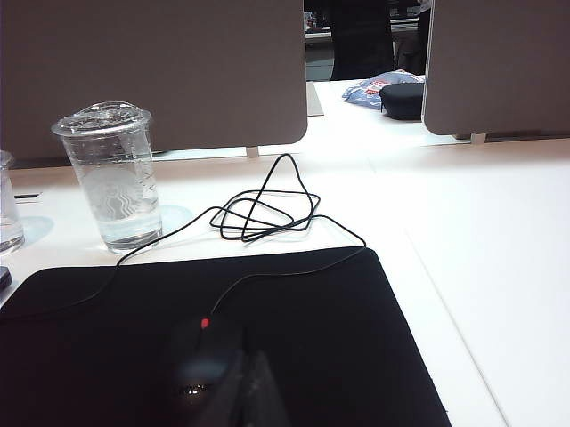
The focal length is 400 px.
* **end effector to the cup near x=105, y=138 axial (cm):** 30.8
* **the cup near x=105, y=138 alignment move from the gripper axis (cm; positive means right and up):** [-17.7, -6.3]
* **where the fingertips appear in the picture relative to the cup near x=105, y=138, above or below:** below
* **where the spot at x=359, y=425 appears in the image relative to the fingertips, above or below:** below
